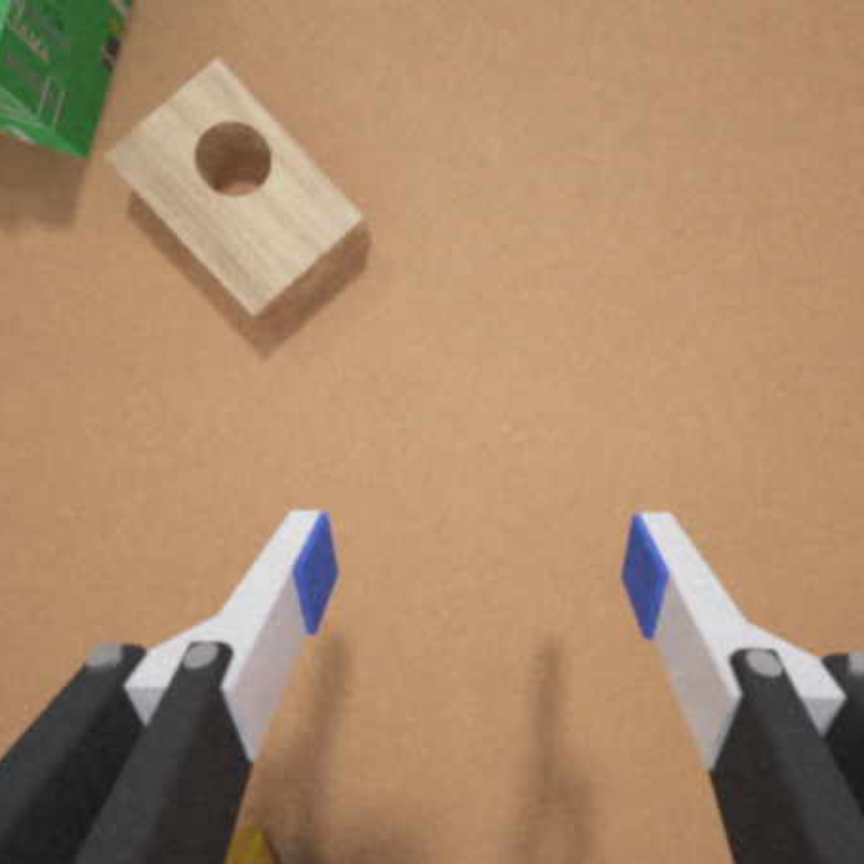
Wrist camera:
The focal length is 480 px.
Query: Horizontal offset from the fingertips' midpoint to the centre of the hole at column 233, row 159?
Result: approx. 14.1 cm
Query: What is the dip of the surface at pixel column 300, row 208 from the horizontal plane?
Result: approx. 0°
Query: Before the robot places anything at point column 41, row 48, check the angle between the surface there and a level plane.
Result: approx. 90°
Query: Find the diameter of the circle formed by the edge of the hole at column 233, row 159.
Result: approx. 2.5 cm
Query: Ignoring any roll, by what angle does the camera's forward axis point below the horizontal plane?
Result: approx. 88°
